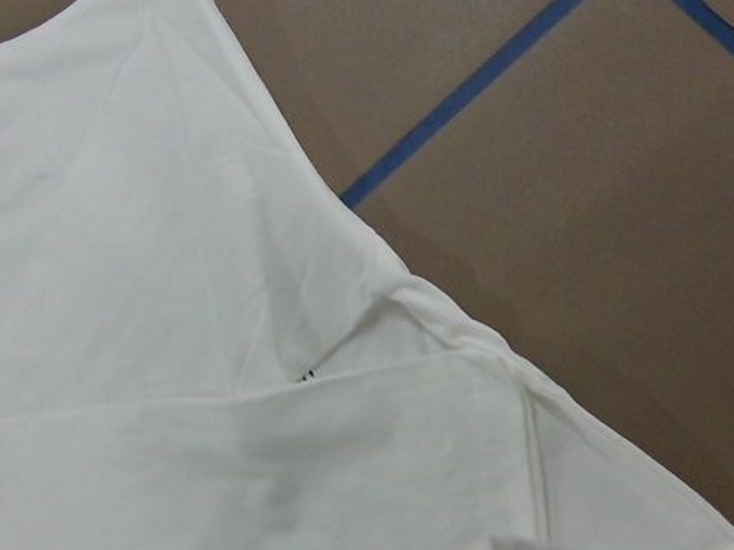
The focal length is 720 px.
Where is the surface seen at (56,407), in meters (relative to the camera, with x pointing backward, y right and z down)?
(-0.398, -0.169, 0.073)

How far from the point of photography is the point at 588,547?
28.6cm

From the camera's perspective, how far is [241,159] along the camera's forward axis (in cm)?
37.1

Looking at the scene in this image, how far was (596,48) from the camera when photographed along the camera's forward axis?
32.0cm

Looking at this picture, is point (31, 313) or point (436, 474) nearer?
point (436, 474)

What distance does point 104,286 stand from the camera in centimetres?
39.9

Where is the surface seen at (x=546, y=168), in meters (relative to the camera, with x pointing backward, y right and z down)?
(-0.320, 0.080, -0.048)

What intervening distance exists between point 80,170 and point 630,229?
0.30 metres

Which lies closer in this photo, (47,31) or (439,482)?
(439,482)

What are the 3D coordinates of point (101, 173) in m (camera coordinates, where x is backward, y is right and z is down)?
(-0.413, -0.150, -0.058)

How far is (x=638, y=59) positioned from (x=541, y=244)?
9.2 cm

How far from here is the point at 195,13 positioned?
1.305 feet

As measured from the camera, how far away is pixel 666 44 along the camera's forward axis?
30.9 cm

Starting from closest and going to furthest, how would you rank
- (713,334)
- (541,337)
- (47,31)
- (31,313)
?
(713,334) < (541,337) < (31,313) < (47,31)

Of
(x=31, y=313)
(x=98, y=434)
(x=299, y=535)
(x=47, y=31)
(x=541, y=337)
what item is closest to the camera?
(x=541, y=337)

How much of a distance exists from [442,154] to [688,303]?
0.13m

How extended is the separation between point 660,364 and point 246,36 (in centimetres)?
27.0

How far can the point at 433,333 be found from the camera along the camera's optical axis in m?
0.32

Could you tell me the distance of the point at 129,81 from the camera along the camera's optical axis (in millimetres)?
415

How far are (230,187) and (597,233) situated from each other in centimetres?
18.3

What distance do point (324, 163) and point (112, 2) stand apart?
18.2 centimetres

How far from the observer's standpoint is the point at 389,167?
0.35 metres

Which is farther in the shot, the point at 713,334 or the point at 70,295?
the point at 70,295
